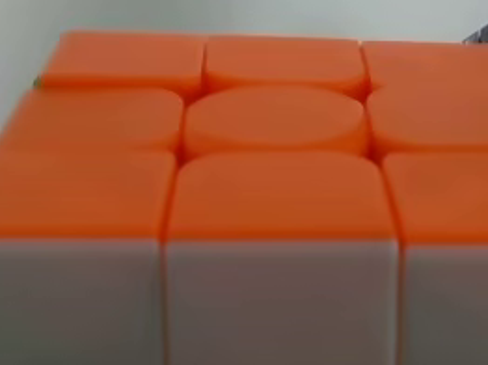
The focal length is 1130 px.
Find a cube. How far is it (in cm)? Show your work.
Pixel: (282, 237)
Opposite edges: (166, 293), (395, 293)
Apparent size = 395 - 166 = 229 px
Physical size: about 1.7 cm
Distance from the camera = focal length * physical size / apparent size = 1130 * 1.7 / 229 = 8.4 cm
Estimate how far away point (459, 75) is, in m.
0.117
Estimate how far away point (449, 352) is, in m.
0.087
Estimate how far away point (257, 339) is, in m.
0.086
